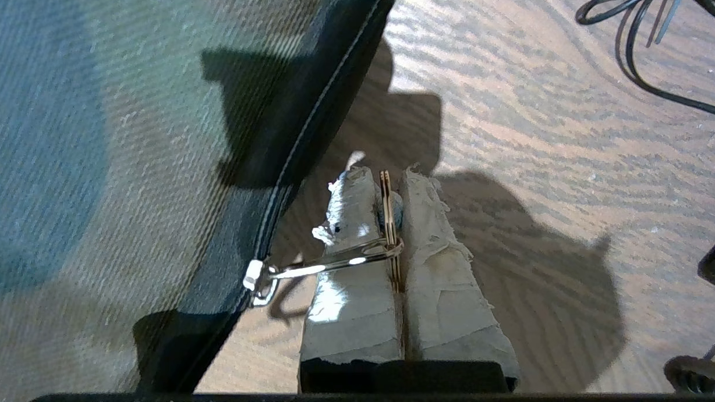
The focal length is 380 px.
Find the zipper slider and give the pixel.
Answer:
(252, 278)

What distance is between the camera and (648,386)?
0.309m

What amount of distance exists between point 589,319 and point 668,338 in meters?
0.072

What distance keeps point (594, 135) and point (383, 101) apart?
147 mm

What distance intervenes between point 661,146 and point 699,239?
3.23 inches

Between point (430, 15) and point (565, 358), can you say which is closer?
point (430, 15)

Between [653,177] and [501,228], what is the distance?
0.374ft

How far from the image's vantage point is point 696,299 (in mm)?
292

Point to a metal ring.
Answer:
[329,262]

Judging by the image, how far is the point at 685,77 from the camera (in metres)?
0.249

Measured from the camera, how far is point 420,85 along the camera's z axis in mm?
239

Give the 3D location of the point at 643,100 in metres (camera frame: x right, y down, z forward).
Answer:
(0.191, -0.068, 0.252)

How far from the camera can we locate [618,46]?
242mm

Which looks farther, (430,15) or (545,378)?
(545,378)

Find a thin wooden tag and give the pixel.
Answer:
(386, 214)

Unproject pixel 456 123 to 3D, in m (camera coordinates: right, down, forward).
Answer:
(0.064, -0.051, 0.248)

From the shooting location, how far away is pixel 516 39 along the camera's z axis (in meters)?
0.238

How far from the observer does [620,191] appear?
26.7cm

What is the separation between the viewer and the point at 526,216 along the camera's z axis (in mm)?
267
